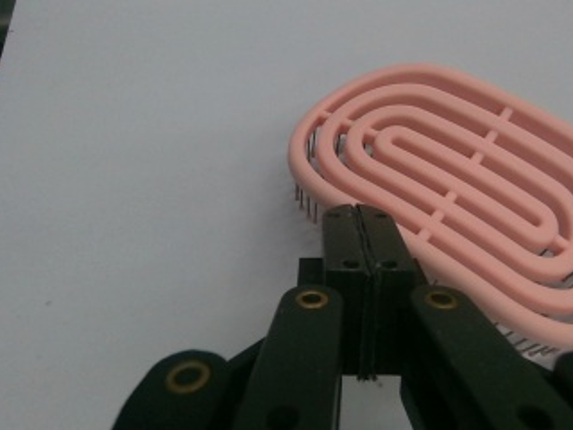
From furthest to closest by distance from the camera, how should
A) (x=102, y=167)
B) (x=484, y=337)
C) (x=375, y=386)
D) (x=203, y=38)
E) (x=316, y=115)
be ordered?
(x=203, y=38) → (x=102, y=167) → (x=316, y=115) → (x=375, y=386) → (x=484, y=337)

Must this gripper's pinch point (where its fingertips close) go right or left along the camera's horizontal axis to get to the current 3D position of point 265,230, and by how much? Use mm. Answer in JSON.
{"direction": "left", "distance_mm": 25}

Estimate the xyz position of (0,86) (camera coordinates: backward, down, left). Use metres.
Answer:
(-0.185, -0.058, 0.129)

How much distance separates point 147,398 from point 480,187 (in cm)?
9.6

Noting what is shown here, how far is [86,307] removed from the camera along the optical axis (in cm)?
12.9

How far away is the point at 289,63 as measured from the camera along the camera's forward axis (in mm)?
198

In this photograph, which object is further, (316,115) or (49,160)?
(49,160)

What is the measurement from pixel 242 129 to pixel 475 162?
10.0 cm

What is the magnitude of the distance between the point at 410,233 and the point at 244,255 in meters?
0.064

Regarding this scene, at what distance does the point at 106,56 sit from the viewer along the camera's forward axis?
19.8 centimetres

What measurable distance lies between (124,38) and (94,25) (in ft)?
0.067

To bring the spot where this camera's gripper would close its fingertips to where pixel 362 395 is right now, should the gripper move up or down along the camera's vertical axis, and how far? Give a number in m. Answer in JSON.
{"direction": "down", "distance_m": 0.046}

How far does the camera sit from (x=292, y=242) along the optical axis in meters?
0.142

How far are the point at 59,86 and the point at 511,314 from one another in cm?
20.2

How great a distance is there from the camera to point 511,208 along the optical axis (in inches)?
3.99

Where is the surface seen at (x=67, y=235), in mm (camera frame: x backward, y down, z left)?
(-144, 7, 78)

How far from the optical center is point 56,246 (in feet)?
0.464

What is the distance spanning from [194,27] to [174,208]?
0.384 ft

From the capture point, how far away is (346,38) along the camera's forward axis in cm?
21.0

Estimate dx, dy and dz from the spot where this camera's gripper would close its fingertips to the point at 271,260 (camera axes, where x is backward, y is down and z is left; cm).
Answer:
(-2.6, 0.9, 2.3)

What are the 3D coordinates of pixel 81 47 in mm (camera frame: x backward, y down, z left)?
(-201, -84, 102)

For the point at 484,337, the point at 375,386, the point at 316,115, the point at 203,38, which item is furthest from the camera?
the point at 203,38

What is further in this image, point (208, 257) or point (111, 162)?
point (111, 162)

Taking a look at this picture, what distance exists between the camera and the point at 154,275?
13.6 cm

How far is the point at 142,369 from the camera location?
0.119 metres

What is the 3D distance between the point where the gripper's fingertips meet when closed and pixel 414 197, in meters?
0.023

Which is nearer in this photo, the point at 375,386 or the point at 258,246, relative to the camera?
the point at 375,386
